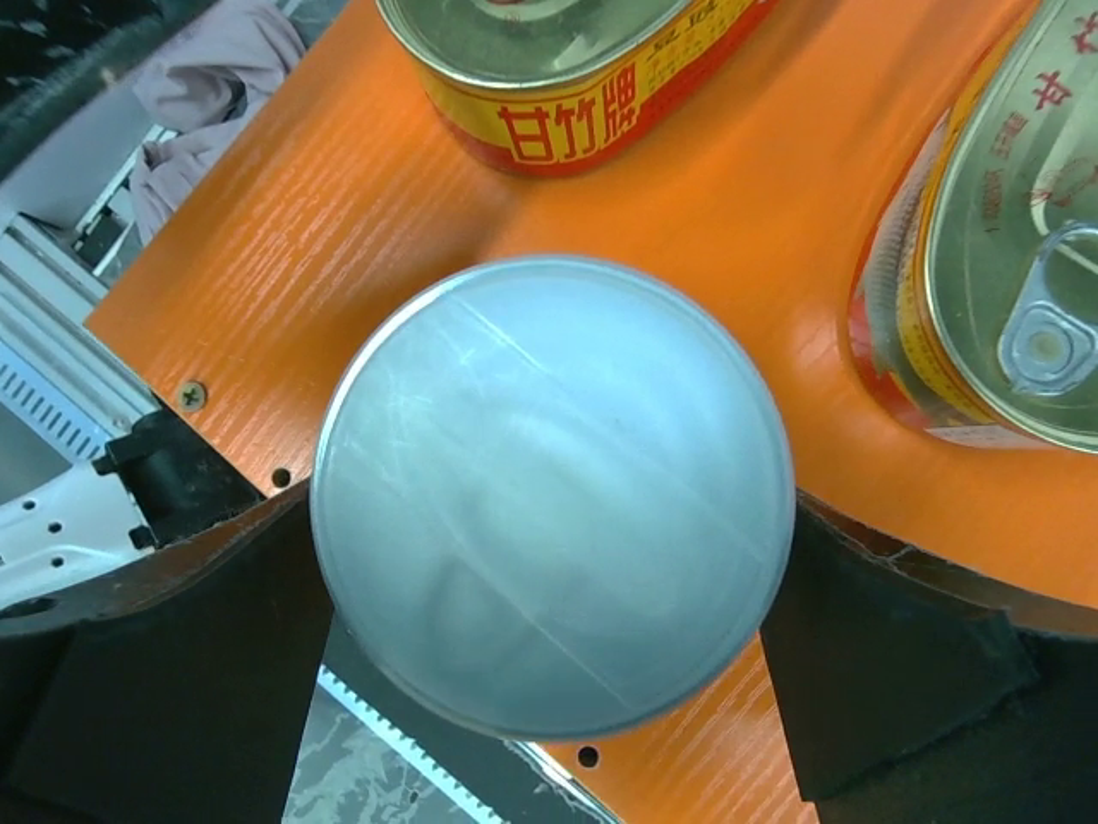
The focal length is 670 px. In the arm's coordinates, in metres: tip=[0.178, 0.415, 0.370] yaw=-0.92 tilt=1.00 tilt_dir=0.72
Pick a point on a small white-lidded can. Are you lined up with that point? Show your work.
Small white-lidded can: pixel (553, 495)
Spot straight below the gripper: (540, 489)
Offset right in the picture ~ 0.009 m
Offset up in the picture ~ 0.000 m
Picture right, in the arm's axes = (cos(yaw), sin(yaw)) = (cos(-0.92), sin(-0.92)) = (0.606, -0.796)
Picture up, in the arm's axes = (-sin(yaw), cos(yaw)) = (0.796, 0.606)
Move = offset right * picture right + offset up * picture up = 0.009 * (0.606, -0.796) + 0.000 * (0.796, 0.606) = (0.005, -0.007) m
Goal = tip + move = (0.178, 0.415) + (0.005, -0.007) = (0.183, 0.408) m
Distance to move = sqrt(0.005**2 + (-0.007)**2) = 0.009 m
Lined up (within 0.02 m)? 0.009 < 0.02, so yes
